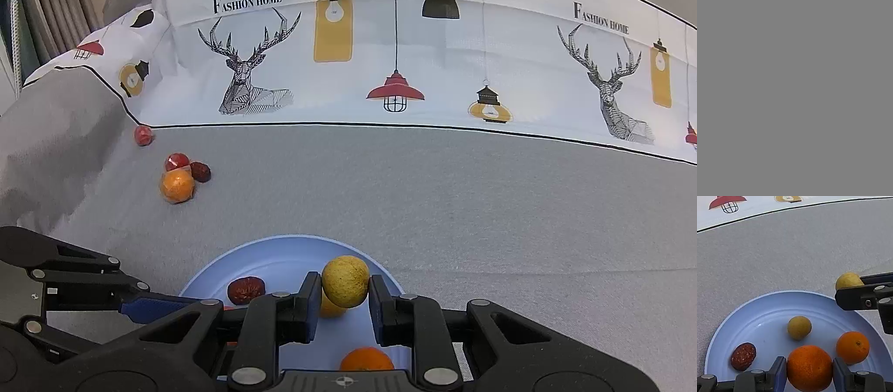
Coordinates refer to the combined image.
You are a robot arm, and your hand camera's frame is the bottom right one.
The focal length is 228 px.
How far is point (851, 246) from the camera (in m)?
0.406
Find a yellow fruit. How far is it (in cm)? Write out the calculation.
Pixel: (799, 328)
Opposite edges: (789, 336), (807, 318)
Size in pixels = sqrt((807 - 789)**2 + (336 - 318)**2) = 25 px
Real size ~ 2.9 cm
Distance = focal length * real size / size in pixels = 228 * 2.9 / 25 = 26.4 cm
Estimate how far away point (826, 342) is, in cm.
26.7
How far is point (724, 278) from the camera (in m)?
0.302
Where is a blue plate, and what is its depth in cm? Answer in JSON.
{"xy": [745, 323], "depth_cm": 24.9}
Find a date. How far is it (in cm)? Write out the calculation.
Pixel: (743, 357)
Opposite edges: (735, 348), (751, 364)
Size in pixels = sqrt((751 - 735)**2 + (364 - 348)**2) = 23 px
Real size ~ 2.3 cm
Distance = focal length * real size / size in pixels = 228 * 2.3 / 23 = 22.8 cm
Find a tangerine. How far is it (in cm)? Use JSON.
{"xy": [809, 368], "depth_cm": 13.8}
